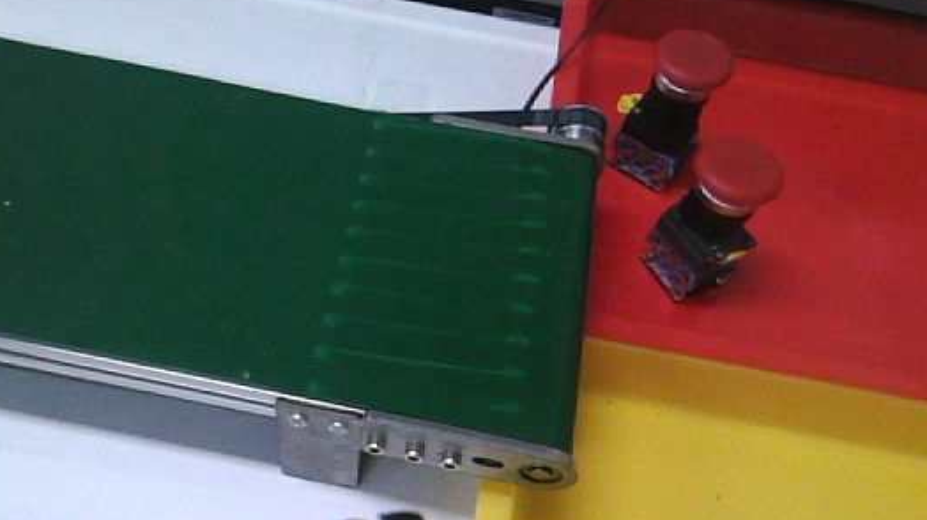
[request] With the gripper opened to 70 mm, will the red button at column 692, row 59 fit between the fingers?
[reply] Yes
